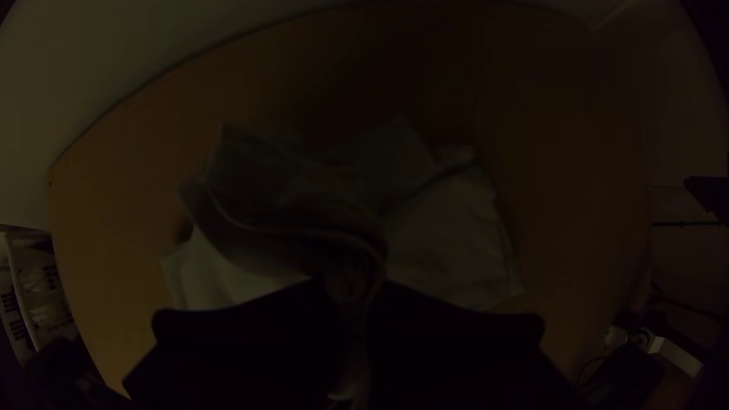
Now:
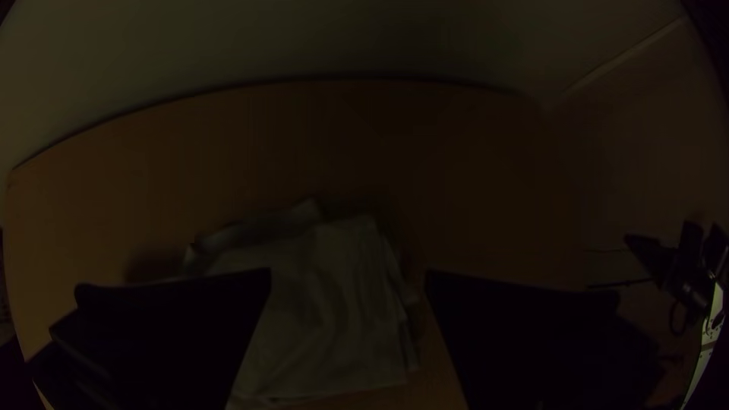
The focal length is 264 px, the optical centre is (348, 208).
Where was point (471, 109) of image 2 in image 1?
[528, 27]
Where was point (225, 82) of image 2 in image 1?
[274, 20]
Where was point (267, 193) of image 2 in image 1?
[348, 116]
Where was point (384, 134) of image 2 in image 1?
[454, 50]
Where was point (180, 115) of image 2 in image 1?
[233, 57]
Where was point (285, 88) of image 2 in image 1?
[343, 15]
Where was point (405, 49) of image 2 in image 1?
out of view
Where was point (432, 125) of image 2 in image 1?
[496, 42]
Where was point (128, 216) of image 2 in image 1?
[192, 168]
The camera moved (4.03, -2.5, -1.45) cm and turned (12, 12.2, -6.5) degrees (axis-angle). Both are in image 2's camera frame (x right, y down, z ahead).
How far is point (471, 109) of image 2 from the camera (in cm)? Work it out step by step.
Same point in image 1: (528, 27)
Lens distortion: too large to triangulate
Estimated depth ≈ 42.1 cm
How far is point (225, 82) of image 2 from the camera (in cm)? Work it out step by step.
Same point in image 1: (274, 20)
Lens distortion: too large to triangulate
Estimated depth ≈ 30.6 cm
